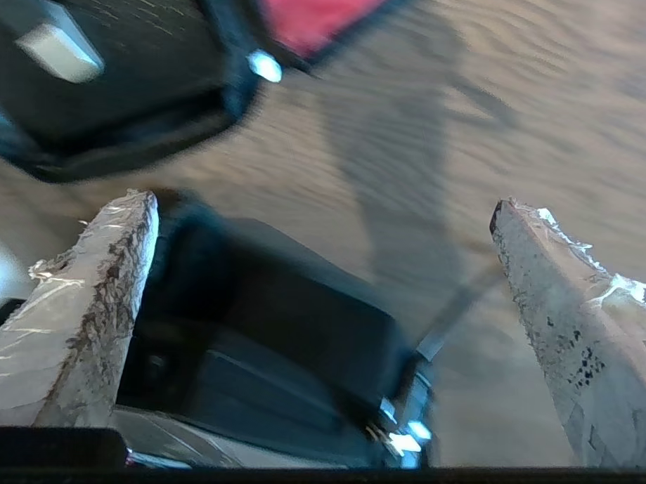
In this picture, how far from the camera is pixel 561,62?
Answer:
approx. 30.4 cm
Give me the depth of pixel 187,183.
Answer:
approx. 44.8 cm
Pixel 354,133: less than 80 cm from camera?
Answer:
yes
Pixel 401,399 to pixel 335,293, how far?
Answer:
approx. 13.2 cm
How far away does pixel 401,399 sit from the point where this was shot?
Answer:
approx. 39.8 cm
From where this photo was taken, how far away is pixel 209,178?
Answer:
approx. 43.6 cm
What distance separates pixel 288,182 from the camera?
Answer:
approx. 42.3 cm
